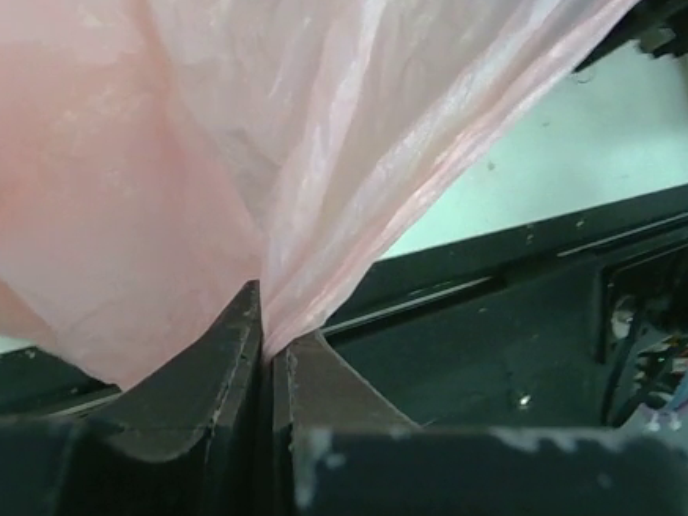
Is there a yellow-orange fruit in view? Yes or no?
No
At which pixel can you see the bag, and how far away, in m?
<106, 101>, 0.22 metres
